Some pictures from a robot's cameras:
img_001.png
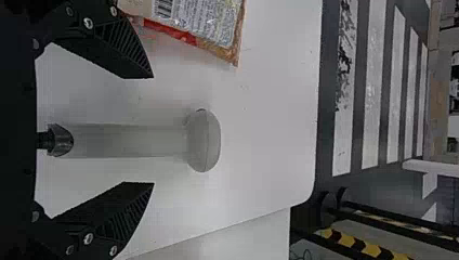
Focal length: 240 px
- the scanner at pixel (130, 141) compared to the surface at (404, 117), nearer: the scanner at pixel (130, 141)
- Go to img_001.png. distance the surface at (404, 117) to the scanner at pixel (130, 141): 4.68 m
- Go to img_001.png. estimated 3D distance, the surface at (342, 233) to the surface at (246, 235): 1.98 m
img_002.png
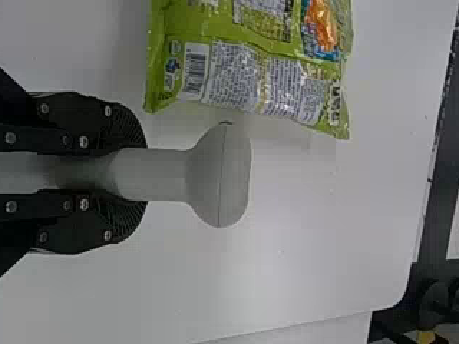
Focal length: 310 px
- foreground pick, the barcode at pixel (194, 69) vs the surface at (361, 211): the barcode at pixel (194, 69)
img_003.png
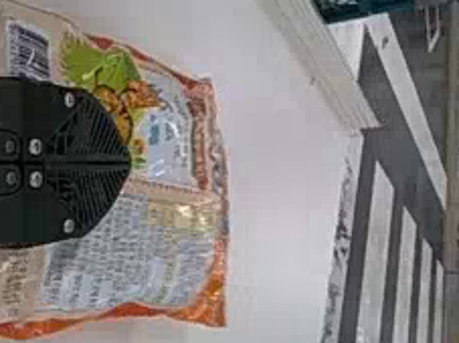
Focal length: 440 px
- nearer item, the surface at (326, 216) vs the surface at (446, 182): the surface at (326, 216)
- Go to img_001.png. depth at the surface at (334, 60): 2.15 m
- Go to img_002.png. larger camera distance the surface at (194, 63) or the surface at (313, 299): the surface at (313, 299)
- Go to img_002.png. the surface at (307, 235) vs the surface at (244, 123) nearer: the surface at (244, 123)
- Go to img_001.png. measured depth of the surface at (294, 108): 0.45 m
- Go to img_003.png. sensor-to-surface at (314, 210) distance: 0.53 m
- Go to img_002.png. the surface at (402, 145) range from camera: 0.47 m
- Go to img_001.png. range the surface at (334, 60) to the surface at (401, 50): 2.24 m
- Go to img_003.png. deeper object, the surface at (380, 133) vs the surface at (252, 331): the surface at (380, 133)
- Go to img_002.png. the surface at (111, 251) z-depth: 0.30 m
